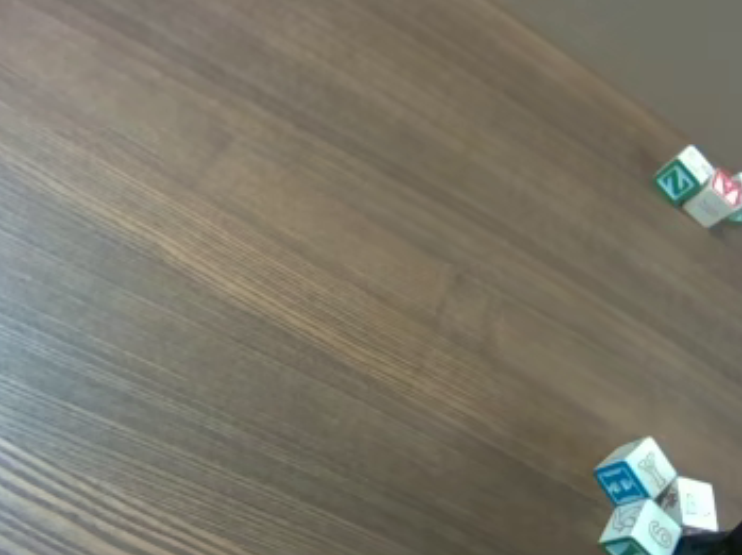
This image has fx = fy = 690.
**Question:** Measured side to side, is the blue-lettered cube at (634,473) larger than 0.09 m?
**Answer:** no

